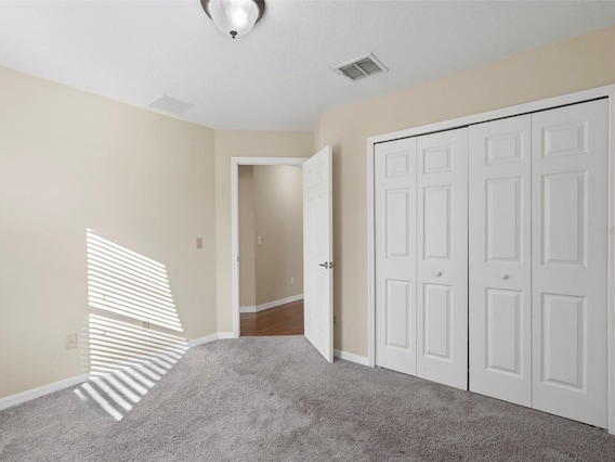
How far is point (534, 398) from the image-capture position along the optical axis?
2.31 meters

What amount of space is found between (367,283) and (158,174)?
2.36m

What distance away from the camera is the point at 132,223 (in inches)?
119

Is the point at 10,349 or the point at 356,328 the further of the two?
the point at 356,328

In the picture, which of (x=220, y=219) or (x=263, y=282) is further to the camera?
(x=263, y=282)

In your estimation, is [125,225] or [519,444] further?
[125,225]

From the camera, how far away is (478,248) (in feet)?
8.23

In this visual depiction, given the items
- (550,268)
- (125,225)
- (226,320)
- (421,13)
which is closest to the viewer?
(421,13)

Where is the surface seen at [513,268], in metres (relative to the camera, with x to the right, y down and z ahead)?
(1.47, 0.27, 2.38)

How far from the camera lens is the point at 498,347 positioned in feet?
8.01

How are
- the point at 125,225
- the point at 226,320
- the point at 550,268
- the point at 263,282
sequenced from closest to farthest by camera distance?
the point at 550,268, the point at 125,225, the point at 226,320, the point at 263,282

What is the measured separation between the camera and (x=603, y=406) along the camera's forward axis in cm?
209

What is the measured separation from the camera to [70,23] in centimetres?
177

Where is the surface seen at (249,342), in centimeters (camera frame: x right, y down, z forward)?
(-67, 127, 365)

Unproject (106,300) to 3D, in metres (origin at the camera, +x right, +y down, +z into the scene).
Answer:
(-1.81, 0.63, 2.82)

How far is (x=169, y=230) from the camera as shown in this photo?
333 centimetres

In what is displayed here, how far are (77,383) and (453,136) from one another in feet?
12.1

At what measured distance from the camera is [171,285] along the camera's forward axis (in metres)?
3.35

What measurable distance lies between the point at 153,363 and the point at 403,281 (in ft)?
8.12

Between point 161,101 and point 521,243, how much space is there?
3167mm

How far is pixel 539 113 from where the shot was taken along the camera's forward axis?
226 centimetres

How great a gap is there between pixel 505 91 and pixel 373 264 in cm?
166

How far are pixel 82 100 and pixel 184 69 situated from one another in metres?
1.05
